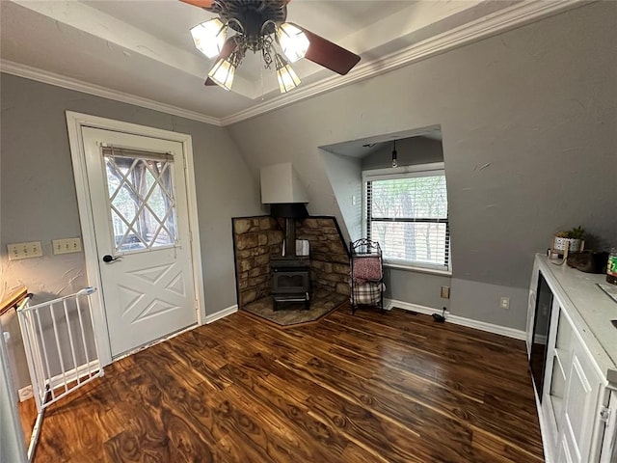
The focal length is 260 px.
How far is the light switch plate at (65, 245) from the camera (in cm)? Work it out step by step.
Edges: (52, 247), (81, 244)
True size ≈ 23.1 cm
Size in the image = √((81 - 52)² + (247 - 244)²) = 29 px
Distance from the camera = focal length · true size / size in the image = 260 · 23.1 / 29 = 207.1 cm
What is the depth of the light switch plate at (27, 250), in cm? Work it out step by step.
Edges: (7, 252), (42, 248)
True size ≈ 24.9 cm
Size in the image = √((42 - 7)² + (252 - 248)²) = 35 px
Distance from the camera = focal length · true size / size in the image = 260 · 24.9 / 35 = 185.0 cm
